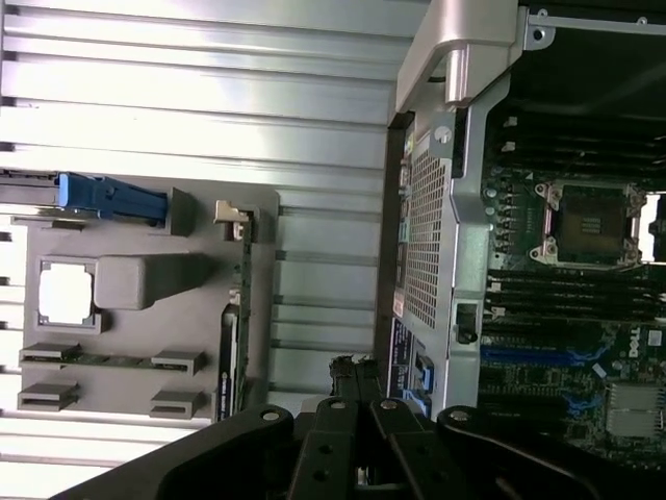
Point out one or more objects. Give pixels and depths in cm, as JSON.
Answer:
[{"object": "grey holder tray", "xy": [136, 333], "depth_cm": 36.1}]

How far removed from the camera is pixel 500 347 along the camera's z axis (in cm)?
35.2

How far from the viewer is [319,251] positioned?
36.8 cm

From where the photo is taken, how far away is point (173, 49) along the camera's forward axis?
0.362 m

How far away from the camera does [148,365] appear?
1.124 ft

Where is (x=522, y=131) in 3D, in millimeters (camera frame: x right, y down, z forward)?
(160, -103, 341)

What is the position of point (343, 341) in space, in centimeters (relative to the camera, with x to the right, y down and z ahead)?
(1.1, 7.8, 37.1)

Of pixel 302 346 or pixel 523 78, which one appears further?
pixel 302 346

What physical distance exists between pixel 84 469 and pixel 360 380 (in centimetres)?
36.6

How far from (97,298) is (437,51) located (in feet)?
0.733

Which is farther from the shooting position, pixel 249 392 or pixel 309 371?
pixel 309 371

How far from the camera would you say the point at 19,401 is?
33.8 centimetres

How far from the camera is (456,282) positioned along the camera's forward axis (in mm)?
201

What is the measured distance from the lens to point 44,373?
1.177 feet

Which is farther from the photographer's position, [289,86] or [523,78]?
[289,86]

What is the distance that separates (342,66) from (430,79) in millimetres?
134

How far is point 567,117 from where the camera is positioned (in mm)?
345

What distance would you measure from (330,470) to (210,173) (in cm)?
32.9
